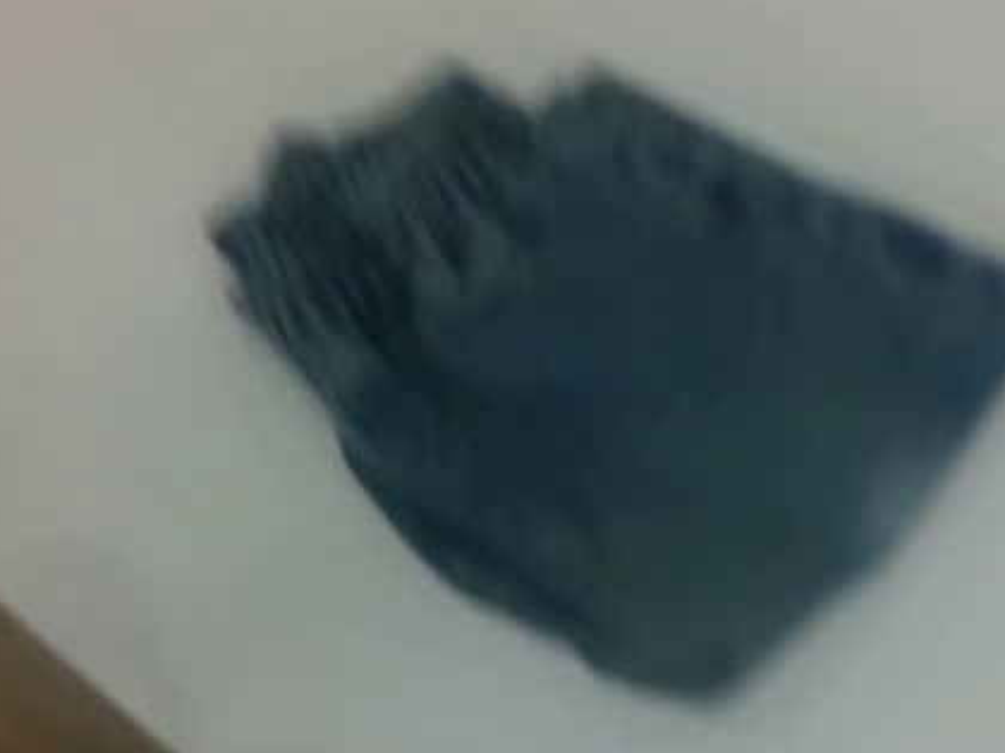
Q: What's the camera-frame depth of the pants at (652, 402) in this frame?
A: About 57.6 centimeters.
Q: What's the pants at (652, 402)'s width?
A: About 30.0 centimeters.
